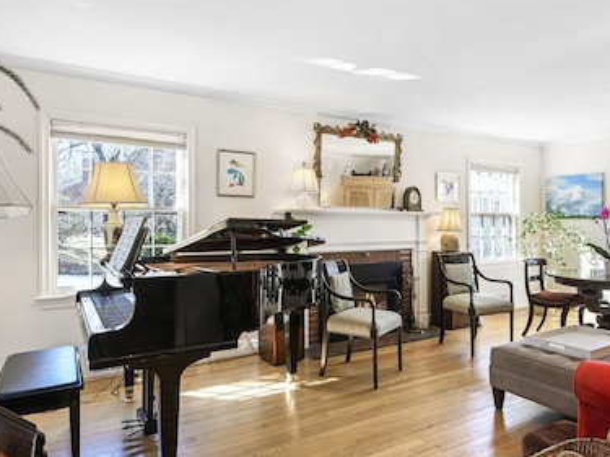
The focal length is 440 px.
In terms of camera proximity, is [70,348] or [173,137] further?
[173,137]

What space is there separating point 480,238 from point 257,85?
3.85 meters

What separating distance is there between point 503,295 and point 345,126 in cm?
320

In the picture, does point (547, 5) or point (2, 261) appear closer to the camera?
point (547, 5)

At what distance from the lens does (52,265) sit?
3.49 m

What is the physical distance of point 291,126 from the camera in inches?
180

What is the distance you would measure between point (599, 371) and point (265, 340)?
282cm

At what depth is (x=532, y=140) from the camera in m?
6.45

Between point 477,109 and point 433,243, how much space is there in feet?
5.34

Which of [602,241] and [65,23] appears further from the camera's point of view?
[602,241]

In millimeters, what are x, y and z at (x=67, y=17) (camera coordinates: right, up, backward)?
(-1423, 1261, -2713)

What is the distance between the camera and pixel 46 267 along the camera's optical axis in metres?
3.45

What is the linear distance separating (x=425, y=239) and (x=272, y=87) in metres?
2.62

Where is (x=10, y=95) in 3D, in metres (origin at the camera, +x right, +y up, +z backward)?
(-2.20, 0.99, -3.35)

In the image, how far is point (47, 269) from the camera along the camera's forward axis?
345 cm

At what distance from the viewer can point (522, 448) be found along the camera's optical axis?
2.15m

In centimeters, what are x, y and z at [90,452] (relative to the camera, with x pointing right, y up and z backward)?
(-117, -123, -237)

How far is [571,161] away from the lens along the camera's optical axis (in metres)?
6.30

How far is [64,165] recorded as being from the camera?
3.62 m

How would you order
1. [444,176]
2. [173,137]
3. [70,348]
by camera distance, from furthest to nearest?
[444,176] → [173,137] → [70,348]

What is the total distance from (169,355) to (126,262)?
26.9 inches

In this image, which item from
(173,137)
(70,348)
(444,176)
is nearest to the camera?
(70,348)

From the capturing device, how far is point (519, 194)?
6.45m
